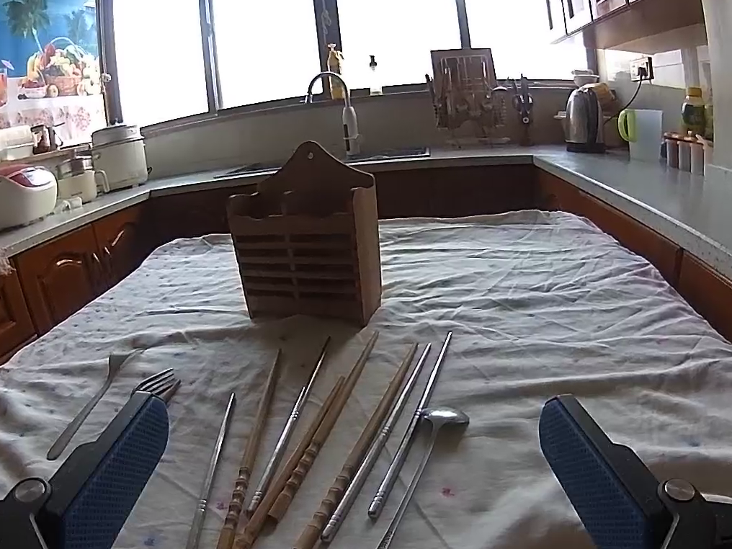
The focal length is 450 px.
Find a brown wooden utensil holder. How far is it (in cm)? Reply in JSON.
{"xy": [308, 245], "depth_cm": 44.1}
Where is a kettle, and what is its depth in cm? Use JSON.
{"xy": [584, 118], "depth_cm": 130.5}
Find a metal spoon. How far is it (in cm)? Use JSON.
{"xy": [401, 514], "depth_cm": 21.6}
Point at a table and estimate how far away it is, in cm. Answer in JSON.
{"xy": [594, 349], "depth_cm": 33.8}
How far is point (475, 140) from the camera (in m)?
1.75
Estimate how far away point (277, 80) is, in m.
2.13
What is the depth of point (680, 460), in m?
0.19
